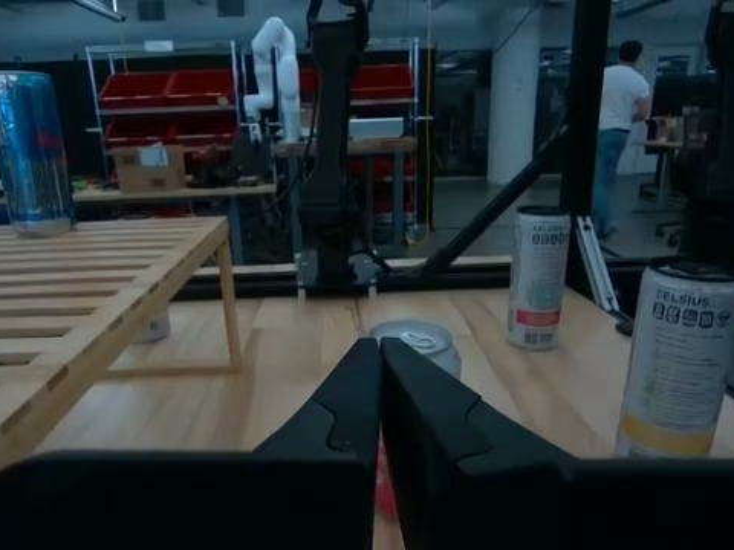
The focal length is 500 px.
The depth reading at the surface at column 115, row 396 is 0.49 m.
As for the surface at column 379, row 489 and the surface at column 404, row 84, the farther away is the surface at column 404, row 84.
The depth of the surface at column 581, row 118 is 0.72 m.
